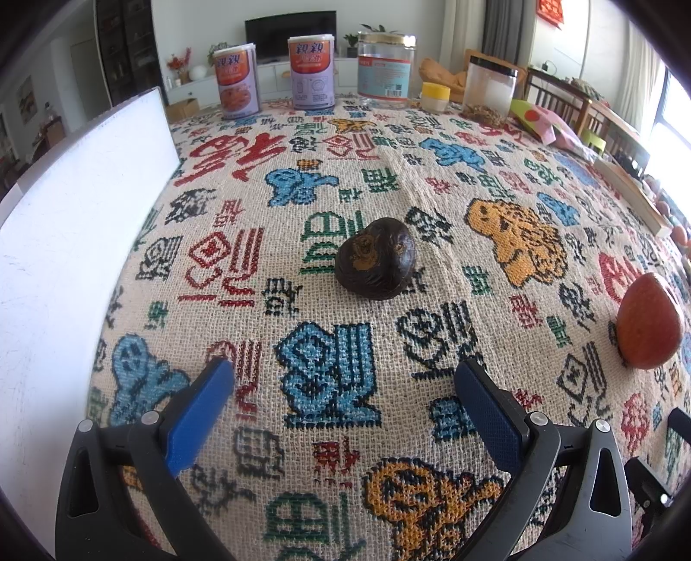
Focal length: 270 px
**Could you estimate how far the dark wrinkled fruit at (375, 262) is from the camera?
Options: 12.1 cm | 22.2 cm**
12.1 cm

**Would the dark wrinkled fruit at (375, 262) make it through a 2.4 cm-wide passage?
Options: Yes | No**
No

